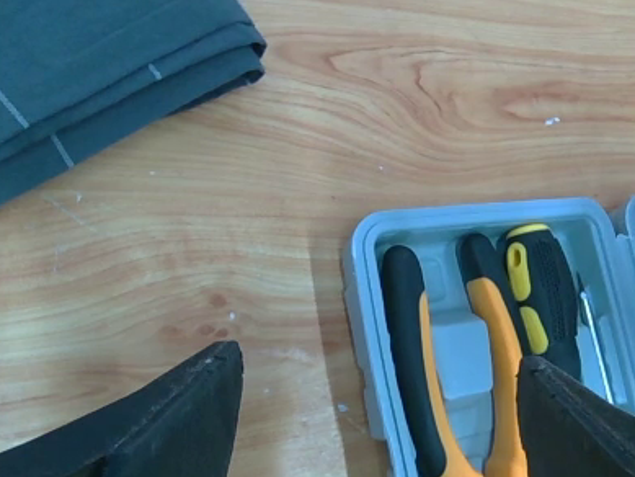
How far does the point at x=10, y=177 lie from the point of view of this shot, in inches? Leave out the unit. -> 7.8
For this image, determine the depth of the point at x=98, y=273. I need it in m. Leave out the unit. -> 0.214
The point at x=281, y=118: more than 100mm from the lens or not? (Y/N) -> Y
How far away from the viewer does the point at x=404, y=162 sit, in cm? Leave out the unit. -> 26.3
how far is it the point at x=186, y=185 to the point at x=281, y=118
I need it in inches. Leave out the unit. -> 1.8
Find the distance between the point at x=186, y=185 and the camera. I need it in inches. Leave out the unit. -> 9.1
